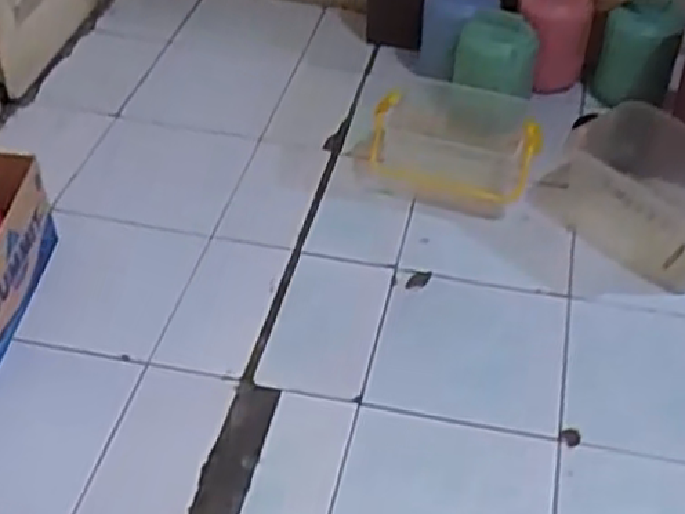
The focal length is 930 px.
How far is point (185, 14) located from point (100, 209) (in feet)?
1.63

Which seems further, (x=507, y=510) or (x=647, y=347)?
(x=647, y=347)

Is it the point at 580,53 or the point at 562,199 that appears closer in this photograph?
the point at 562,199

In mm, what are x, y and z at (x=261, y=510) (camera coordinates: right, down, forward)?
(-105, 331, 1224)

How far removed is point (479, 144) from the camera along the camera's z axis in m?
1.69

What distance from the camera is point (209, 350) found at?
5.094 feet

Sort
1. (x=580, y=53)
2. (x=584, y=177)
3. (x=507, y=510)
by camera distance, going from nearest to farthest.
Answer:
1. (x=507, y=510)
2. (x=584, y=177)
3. (x=580, y=53)

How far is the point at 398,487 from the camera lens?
125.2cm

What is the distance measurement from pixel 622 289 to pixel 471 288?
9.93 inches

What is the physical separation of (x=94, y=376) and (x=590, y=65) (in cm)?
119.6

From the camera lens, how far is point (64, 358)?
1.41 meters

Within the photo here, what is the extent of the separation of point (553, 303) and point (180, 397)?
0.61 metres

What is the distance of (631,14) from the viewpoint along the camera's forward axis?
1.83m

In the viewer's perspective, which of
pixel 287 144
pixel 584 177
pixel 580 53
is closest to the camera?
pixel 584 177

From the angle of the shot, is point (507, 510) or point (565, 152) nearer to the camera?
point (507, 510)

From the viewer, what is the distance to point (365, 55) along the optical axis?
2.05 m

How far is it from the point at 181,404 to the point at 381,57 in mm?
997

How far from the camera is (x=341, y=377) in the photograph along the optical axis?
4.544ft

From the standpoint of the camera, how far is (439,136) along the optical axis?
168.1 centimetres

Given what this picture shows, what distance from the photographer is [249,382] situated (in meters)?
1.38

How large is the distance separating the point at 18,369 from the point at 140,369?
17.8 cm

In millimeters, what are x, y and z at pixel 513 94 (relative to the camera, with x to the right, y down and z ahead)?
(324, -308, 1752)

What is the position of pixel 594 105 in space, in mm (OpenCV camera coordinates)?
(550, -330, 2007)
